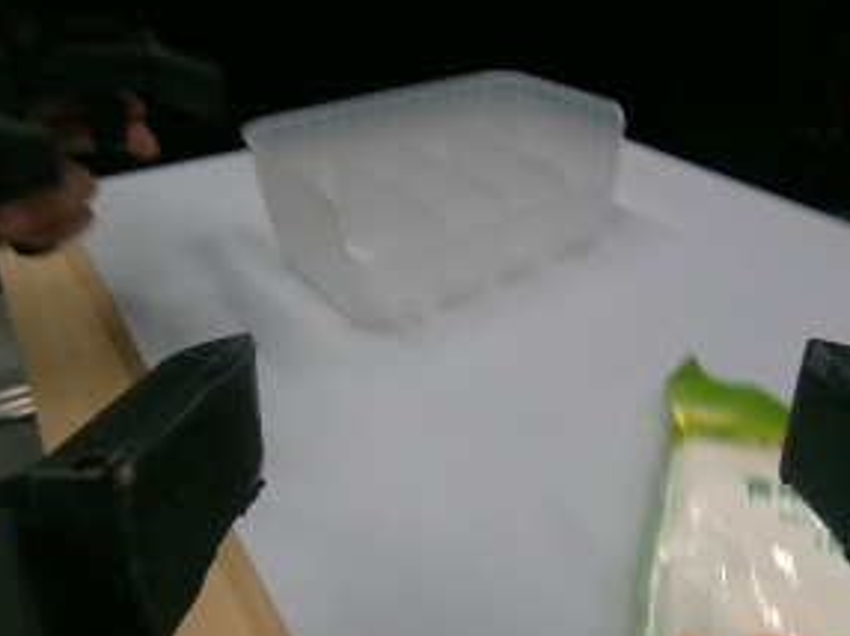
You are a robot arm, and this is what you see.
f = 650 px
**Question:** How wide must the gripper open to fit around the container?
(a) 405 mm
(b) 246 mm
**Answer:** (b)

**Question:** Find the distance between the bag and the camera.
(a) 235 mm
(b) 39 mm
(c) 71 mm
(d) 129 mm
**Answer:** (a)

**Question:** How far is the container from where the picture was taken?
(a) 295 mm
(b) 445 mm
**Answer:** (b)

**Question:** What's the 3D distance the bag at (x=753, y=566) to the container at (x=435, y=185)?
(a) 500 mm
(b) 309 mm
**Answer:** (b)

